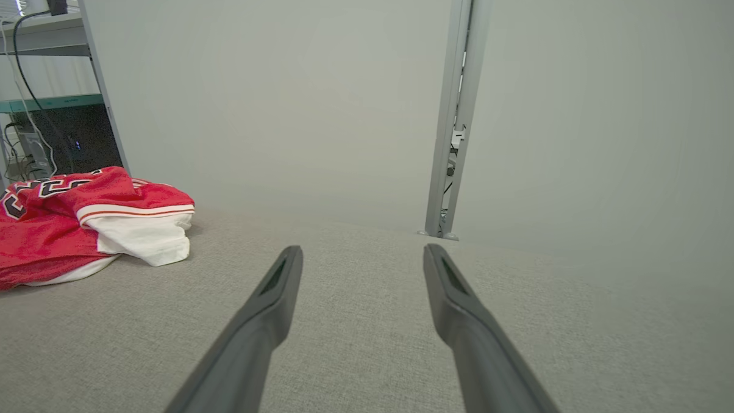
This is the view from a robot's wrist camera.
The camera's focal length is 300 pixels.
The estimated depth of the spot at (172, 315) from the camera is 10.7 inches.
Between the spot at (449, 369) and the spot at (53, 103), the greater distance from the camera belongs to the spot at (53, 103).
The spot at (235, 241) has a depth from the camera of 16.4 inches.
From the lens, the spot at (542, 345) is about 10.3 inches away.
Measured from the camera, the spot at (90, 16) is 32.9 inches away.
